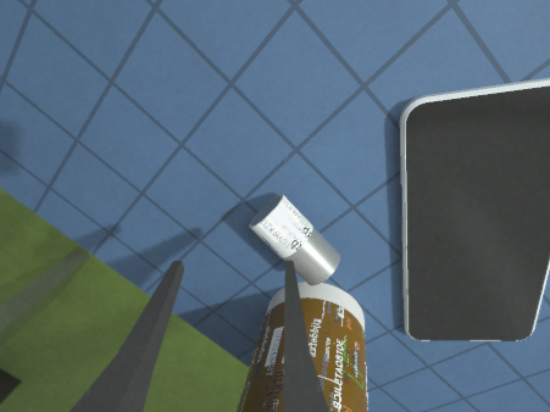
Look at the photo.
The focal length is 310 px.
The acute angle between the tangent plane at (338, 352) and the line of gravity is 0 degrees.
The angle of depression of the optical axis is 59 degrees.
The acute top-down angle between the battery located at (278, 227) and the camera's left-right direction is 46 degrees.
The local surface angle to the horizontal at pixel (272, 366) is 90 degrees.
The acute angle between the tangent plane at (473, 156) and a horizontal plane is 0 degrees.
